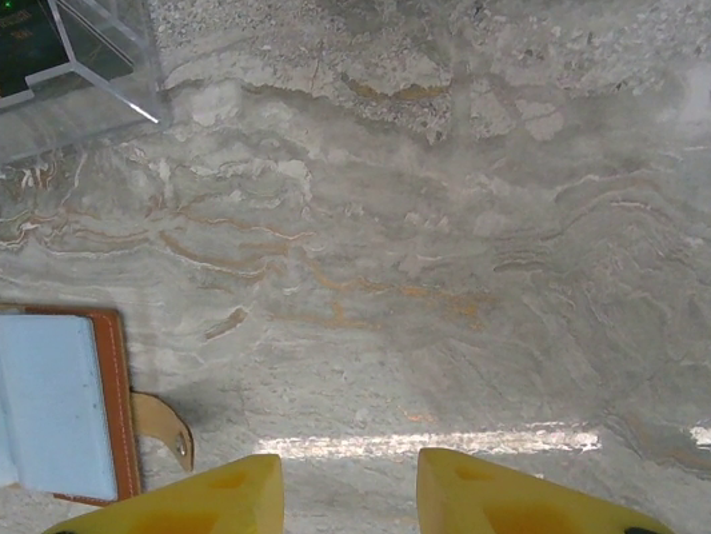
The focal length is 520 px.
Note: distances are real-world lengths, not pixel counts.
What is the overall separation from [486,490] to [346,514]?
0.561 ft

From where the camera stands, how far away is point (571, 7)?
168mm

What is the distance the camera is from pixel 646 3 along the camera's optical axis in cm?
16.2

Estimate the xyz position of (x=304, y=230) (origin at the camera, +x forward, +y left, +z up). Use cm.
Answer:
(20.8, 2.0, 1.5)

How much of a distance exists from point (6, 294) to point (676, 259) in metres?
0.300

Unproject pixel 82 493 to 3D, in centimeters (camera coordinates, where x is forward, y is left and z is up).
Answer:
(25.6, 13.8, -11.4)

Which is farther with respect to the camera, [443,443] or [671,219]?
[443,443]

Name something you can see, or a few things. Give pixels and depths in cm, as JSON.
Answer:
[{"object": "dark credit card", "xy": [11, 32], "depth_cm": 18.9}]

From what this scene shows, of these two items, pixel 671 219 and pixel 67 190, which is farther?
pixel 67 190

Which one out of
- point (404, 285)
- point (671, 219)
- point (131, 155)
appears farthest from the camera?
point (131, 155)

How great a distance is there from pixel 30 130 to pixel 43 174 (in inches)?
0.81

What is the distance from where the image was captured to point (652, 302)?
0.575 ft

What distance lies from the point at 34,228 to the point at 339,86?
6.61 inches

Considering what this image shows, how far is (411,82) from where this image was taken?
187 mm

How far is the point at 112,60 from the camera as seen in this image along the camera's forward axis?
20.6 centimetres

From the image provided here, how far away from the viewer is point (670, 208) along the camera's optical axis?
0.169m

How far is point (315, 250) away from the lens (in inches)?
8.20

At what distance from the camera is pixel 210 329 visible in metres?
0.229
